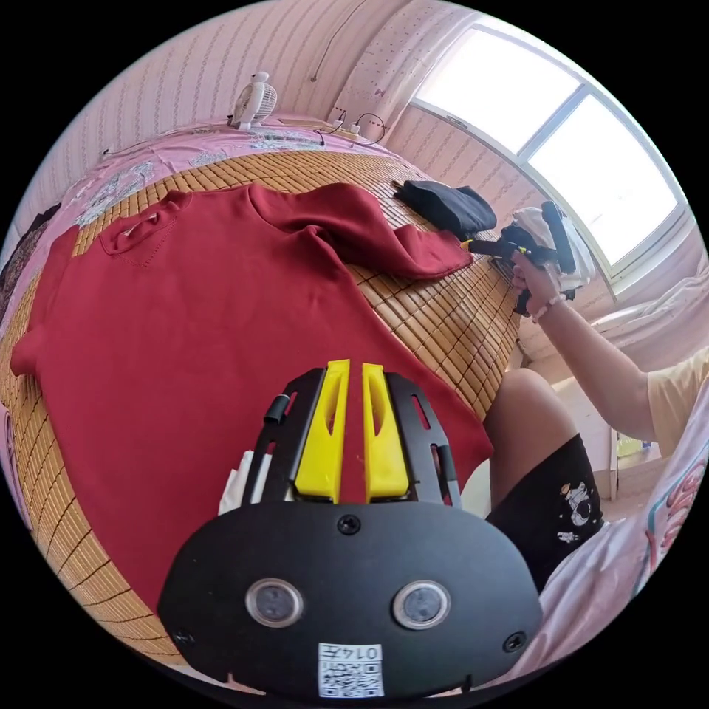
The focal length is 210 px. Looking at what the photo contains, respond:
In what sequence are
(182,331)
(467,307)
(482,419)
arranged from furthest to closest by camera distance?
(467,307)
(482,419)
(182,331)

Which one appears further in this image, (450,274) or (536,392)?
(450,274)

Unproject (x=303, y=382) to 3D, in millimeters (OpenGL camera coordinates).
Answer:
(-27, -11, -101)

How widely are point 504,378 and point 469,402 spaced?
0.14m

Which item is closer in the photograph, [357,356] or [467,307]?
[357,356]

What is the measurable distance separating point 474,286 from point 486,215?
0.36 metres

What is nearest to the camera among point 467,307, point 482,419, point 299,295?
point 299,295

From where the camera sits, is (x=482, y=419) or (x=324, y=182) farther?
(x=324, y=182)

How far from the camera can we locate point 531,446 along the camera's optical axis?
238 millimetres

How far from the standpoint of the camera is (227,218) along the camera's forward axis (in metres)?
0.24

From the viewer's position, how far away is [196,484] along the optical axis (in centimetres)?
12.6

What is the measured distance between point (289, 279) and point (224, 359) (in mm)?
121

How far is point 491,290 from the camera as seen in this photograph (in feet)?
1.42

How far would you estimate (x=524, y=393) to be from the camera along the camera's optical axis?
0.29m

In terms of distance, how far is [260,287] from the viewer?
21.7 centimetres

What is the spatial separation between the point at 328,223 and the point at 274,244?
8.3 cm

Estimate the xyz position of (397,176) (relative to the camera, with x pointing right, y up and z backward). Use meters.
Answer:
(0.144, 0.670, -0.569)

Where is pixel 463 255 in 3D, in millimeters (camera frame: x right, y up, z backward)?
(251, 252, -421)

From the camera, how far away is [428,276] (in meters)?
0.33

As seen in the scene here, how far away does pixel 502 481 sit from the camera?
253 mm

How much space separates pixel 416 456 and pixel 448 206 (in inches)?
22.76

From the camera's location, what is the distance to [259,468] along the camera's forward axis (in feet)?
0.21

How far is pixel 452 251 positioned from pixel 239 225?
0.43 m
